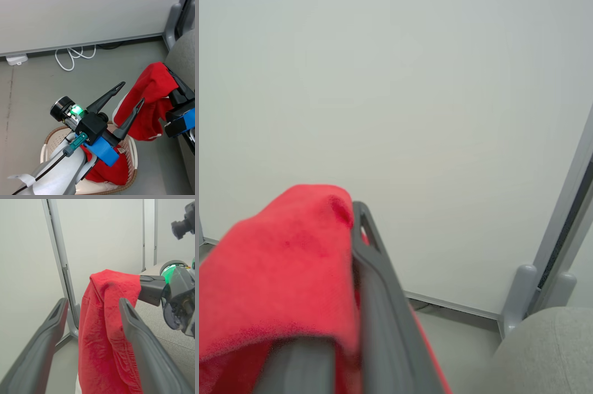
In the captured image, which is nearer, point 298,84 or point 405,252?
point 298,84

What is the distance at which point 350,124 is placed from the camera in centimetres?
60.6

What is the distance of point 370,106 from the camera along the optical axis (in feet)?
1.921

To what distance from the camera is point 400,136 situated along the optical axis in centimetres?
60.1

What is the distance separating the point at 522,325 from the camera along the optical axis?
0.438 metres

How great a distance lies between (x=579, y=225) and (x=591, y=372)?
1.220 ft

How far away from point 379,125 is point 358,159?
92 mm

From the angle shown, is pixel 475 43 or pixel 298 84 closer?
pixel 475 43

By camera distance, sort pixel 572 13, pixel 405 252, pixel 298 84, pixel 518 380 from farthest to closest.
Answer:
pixel 405 252 → pixel 298 84 → pixel 572 13 → pixel 518 380

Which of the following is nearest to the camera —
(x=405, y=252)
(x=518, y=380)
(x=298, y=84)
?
(x=518, y=380)

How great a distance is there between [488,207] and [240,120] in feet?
2.057

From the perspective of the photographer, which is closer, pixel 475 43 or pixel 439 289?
pixel 475 43

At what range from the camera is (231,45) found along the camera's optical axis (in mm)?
575

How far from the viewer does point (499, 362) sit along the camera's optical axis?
17.21 inches

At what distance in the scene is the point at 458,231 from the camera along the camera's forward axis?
2.177 feet

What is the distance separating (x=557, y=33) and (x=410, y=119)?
11.08 inches

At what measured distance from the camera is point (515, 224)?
637 mm

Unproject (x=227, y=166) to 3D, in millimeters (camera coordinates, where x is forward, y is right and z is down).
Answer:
(703, -467, -86)

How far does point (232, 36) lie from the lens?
1.863ft

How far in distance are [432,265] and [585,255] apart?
12.76 inches

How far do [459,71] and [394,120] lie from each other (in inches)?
6.00

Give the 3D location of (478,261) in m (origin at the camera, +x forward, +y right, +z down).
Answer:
(0.687, 0.191, 0.153)

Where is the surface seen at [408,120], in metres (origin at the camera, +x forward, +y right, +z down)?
(0.585, 0.024, -0.160)
